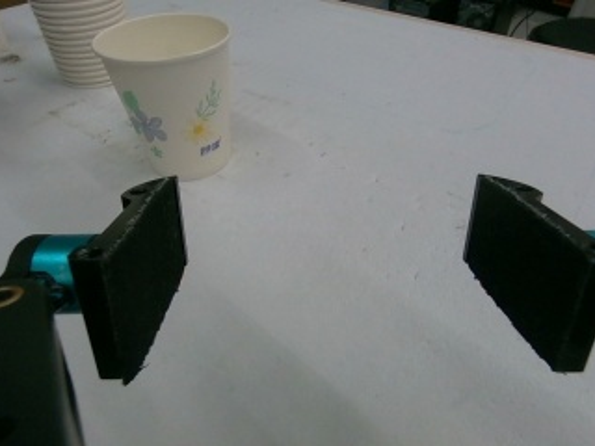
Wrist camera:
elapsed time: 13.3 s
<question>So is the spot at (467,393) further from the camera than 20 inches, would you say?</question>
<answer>No.</answer>
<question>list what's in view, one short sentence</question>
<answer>A paper cup with a flower print, a stack of cups, a white table and two black gripper fingers.</answer>
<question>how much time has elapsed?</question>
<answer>13.3 seconds</answer>
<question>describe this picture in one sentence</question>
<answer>An open gripper with black finger pads is over a white tabletop, with a flower-printed paper cup and a stack of cups toward the upper left.</answer>
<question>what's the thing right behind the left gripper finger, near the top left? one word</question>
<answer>Cup</answer>
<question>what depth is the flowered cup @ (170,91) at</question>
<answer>8.1 inches.</answer>
